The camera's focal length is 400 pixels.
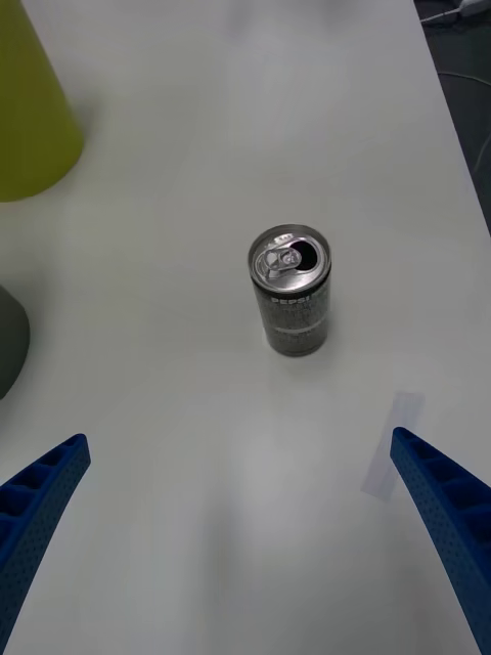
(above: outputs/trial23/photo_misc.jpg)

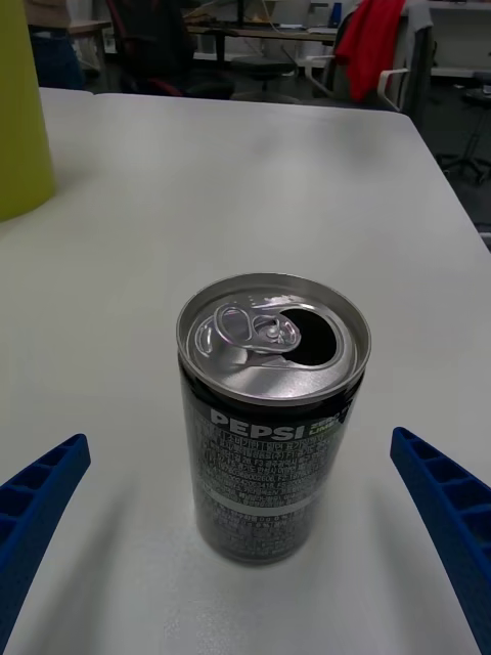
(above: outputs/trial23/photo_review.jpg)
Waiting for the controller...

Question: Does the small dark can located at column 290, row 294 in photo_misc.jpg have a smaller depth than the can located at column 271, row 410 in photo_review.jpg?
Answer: no

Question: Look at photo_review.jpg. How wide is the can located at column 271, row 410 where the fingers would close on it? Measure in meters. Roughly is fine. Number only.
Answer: 0.05

